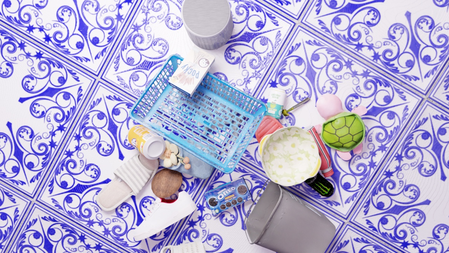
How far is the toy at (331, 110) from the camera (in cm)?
105.9
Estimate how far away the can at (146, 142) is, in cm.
105.0
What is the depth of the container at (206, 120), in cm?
102.1
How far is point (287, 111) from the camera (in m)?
1.073
